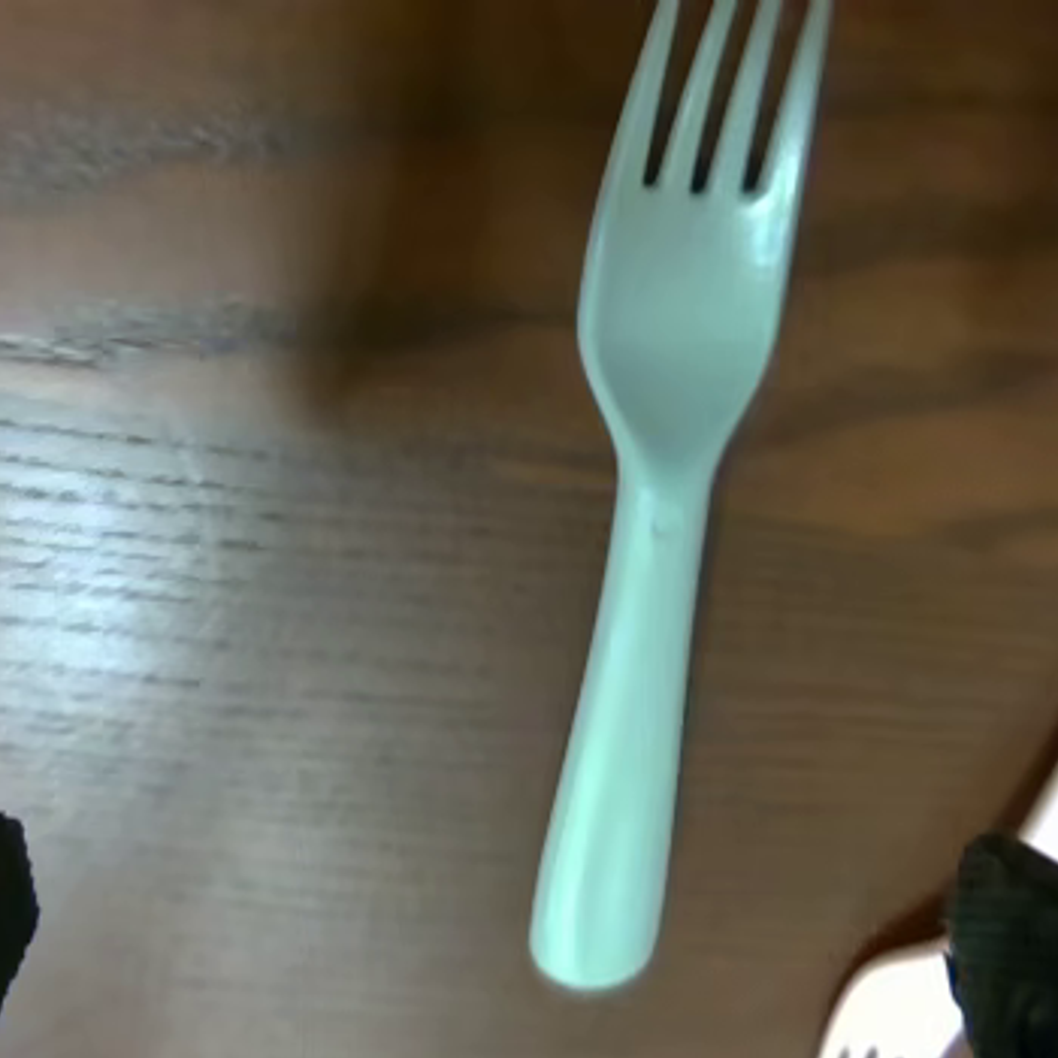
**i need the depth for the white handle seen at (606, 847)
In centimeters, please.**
approx. 16.3 centimeters

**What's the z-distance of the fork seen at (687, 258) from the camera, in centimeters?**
approx. 12.4 centimeters

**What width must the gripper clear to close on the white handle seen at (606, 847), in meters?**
approx. 0.016 meters

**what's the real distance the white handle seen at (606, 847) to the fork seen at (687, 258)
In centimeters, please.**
approx. 9.5 centimeters

